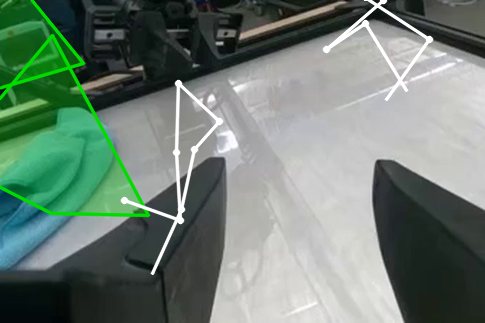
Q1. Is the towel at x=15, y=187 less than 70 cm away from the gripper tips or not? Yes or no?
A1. yes

